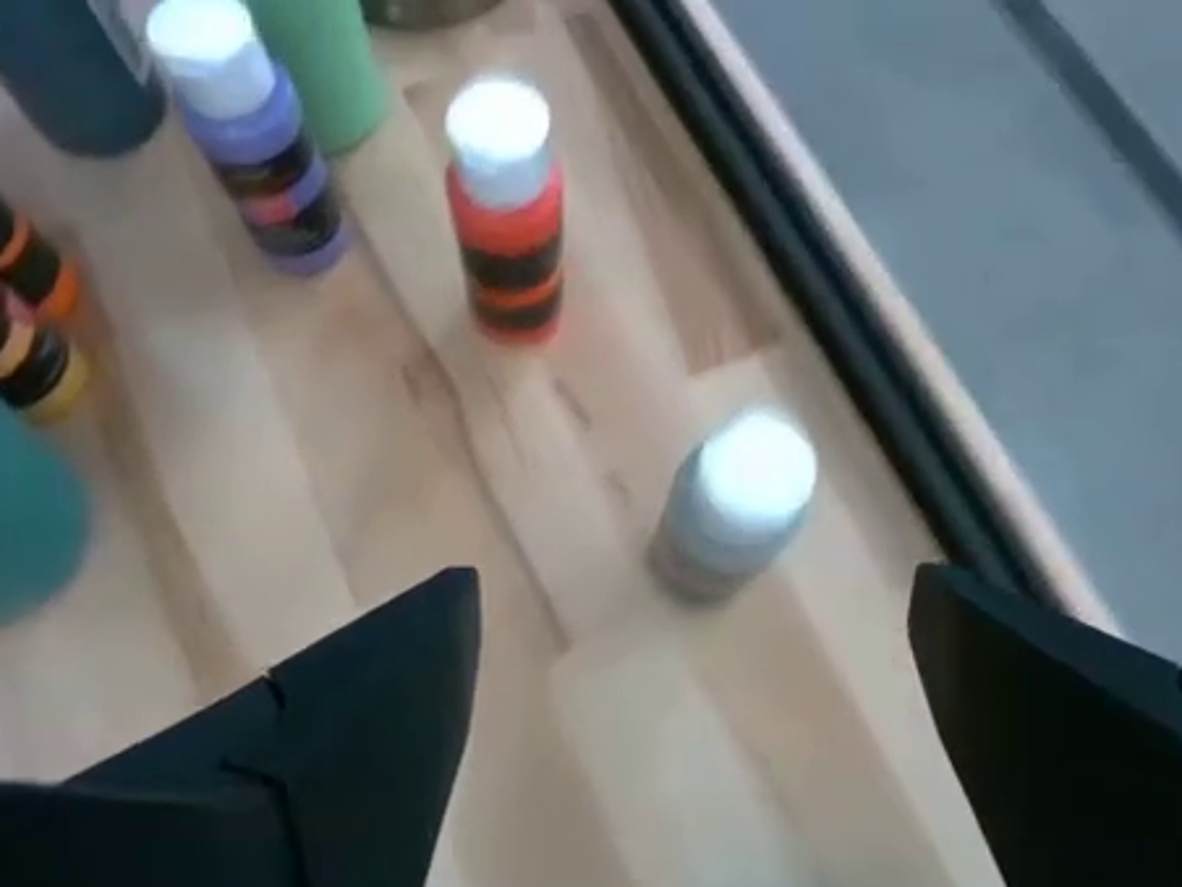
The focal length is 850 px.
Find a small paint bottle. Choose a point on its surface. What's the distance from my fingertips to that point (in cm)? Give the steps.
Where the fingertips would meet: pixel (719, 608), depth ≈ 10.9 cm
Small paint bottle: pixel (236, 100), depth ≈ 23.2 cm
Ahead = object depth − fingertip depth = 23.2 − 10.9 = 12.3 cm
Right of the fingertips ≈ -12.1 cm
Down from the fingertips ≈ -11.8 cm
Total distance = √(ahead² + right² + down²) = √(12.3² + (-12.1)² + (-11.8)²) = 20.9 cm
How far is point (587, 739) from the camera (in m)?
0.264
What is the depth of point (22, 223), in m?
0.268
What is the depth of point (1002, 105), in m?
1.449
